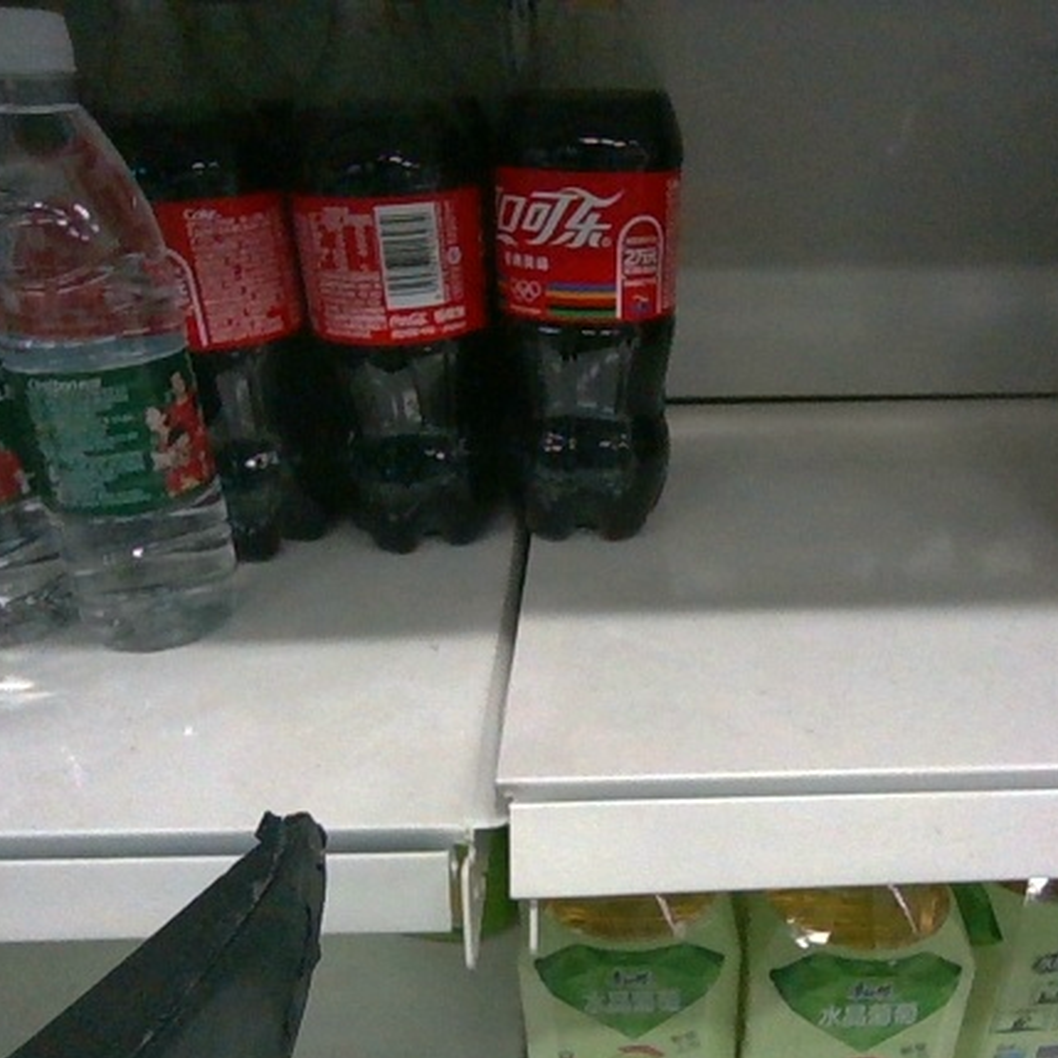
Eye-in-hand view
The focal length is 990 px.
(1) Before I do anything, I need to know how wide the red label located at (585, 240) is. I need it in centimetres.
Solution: 7.5 centimetres
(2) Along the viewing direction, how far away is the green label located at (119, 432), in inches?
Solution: 13.7 inches
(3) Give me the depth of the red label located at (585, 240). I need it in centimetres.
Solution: 39.1 centimetres
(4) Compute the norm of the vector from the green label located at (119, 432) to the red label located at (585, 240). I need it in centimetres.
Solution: 18.9 centimetres
